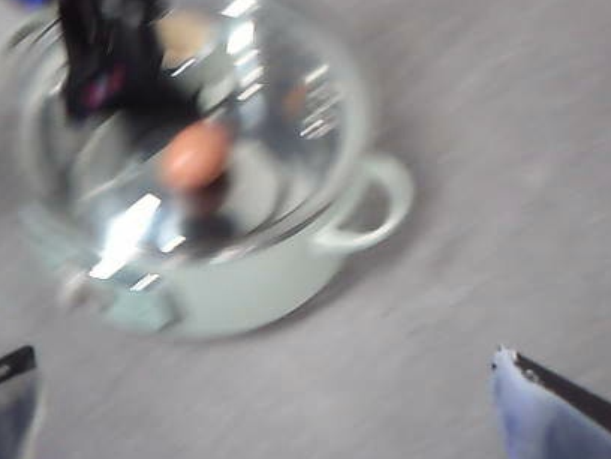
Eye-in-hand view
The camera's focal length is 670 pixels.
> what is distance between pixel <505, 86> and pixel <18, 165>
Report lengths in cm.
43.2
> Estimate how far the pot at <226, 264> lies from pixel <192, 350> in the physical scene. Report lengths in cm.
13.2
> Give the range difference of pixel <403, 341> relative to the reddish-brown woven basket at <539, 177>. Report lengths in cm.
No reddish-brown woven basket in view
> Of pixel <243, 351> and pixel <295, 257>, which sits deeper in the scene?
pixel <243, 351>
